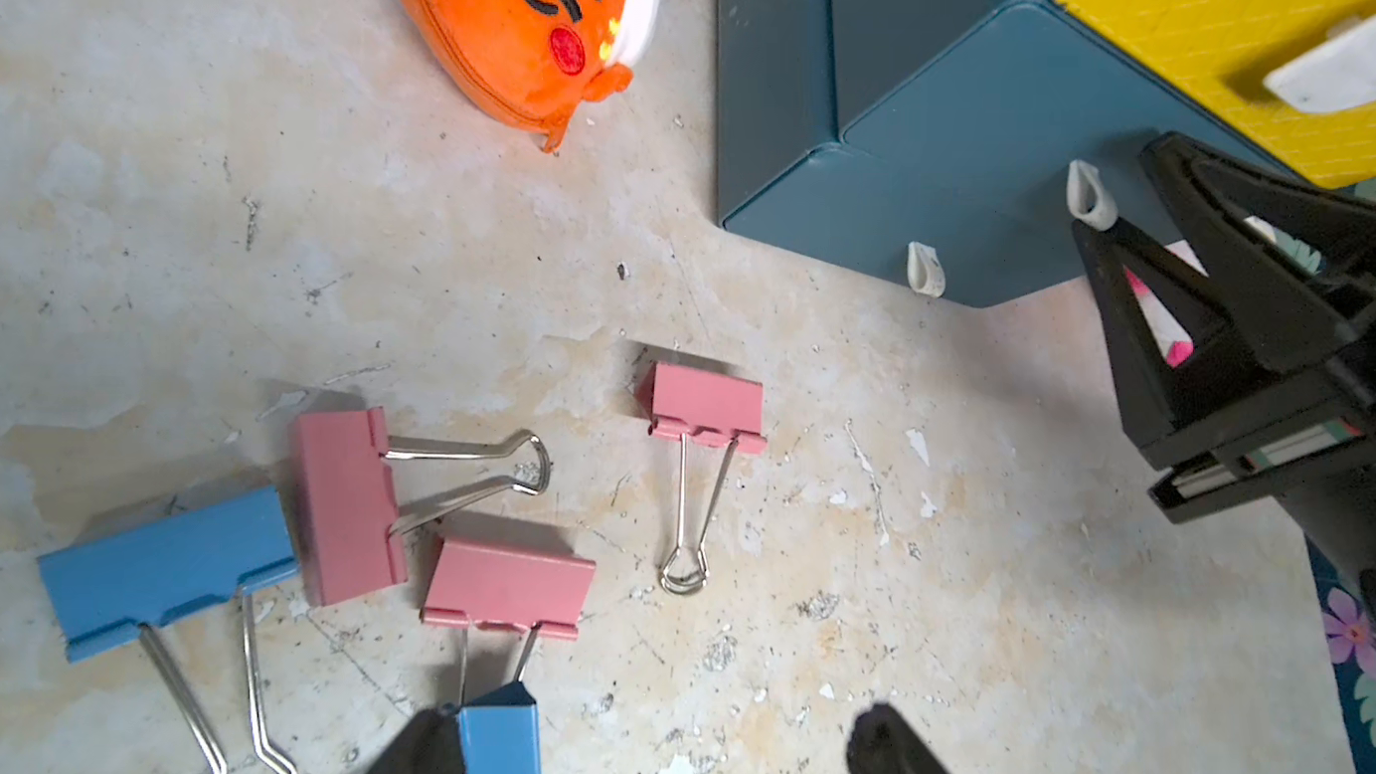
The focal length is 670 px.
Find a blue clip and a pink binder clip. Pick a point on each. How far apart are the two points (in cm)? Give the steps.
Blue clip: at (171, 569), depth: about 17.1 cm
Pink binder clip: at (356, 519), depth: about 19.4 cm
Gap in the image plane: about 3.7 cm
Depth gap = 19.4 - 17.1 = 2.3 cm
Total distance = sqrt(gap in the image plane^2 + depth gap^2) = sqrt(3.7^2 + 2.3^2) = 4.4 cm
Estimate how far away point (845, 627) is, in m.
0.289
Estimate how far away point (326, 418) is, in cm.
19.5
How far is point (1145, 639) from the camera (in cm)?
39.9
